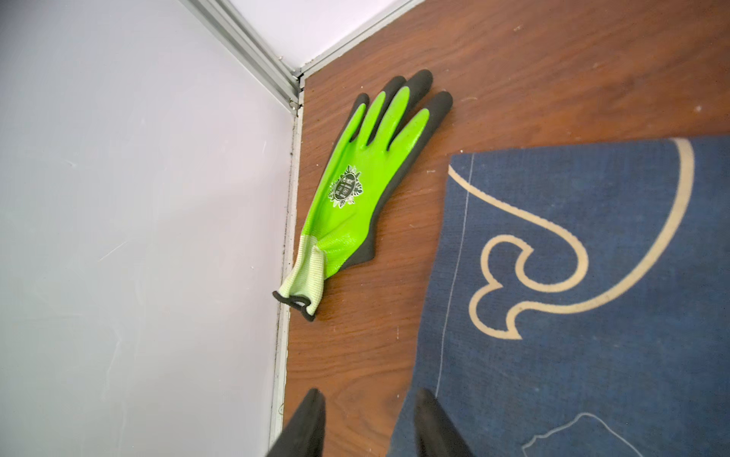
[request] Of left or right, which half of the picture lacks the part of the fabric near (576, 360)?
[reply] left
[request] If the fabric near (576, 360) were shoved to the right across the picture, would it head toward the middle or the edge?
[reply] the edge
